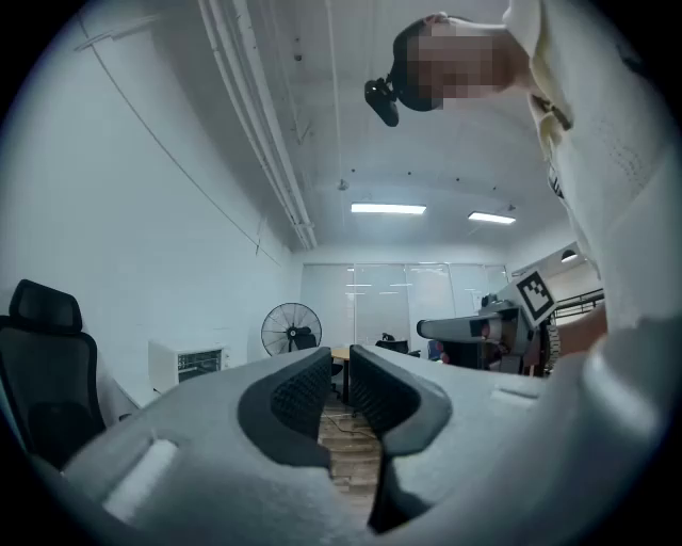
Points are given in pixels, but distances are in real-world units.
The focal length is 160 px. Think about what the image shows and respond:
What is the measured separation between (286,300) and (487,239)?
17.484 feet

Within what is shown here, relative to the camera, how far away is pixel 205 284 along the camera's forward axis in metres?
1.154

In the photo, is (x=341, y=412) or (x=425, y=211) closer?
(x=341, y=412)

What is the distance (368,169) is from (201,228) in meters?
2.699

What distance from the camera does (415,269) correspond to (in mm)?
3304

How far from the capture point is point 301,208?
7.217ft

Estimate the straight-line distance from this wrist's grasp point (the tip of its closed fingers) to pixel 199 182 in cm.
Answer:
167.5

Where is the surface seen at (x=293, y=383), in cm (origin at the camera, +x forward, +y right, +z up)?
(6.7, -2.3, -5.6)

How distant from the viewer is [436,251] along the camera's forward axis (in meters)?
3.407

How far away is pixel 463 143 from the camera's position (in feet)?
6.175

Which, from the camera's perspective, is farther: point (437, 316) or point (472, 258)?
point (472, 258)

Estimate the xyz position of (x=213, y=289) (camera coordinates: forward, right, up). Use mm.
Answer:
(1256, -1164, -185)

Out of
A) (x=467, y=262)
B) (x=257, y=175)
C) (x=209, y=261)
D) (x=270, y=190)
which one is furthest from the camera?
(x=467, y=262)

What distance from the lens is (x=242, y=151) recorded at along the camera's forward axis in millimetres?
1491

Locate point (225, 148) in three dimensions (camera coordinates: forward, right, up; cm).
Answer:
(120.6, -117.2, 123.4)

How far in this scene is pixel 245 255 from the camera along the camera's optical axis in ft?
5.867

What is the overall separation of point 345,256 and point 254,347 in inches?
93.70

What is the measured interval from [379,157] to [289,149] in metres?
1.503

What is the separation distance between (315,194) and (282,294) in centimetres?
204.6

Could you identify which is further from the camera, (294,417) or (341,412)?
(341,412)

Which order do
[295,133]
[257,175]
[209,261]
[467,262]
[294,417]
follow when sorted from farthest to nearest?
[467,262]
[257,175]
[295,133]
[209,261]
[294,417]

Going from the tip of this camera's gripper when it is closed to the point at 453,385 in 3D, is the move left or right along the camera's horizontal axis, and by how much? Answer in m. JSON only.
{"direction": "right", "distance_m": 0.033}

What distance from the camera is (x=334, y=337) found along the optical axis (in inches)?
116.54

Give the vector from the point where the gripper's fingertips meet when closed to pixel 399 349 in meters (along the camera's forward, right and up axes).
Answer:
(1.347, 0.576, -0.742)

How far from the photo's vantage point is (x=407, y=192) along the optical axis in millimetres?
2884

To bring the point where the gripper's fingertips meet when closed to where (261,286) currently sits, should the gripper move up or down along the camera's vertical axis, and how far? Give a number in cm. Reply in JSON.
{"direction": "down", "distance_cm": 18.9}

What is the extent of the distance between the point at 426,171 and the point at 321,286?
3.055 meters
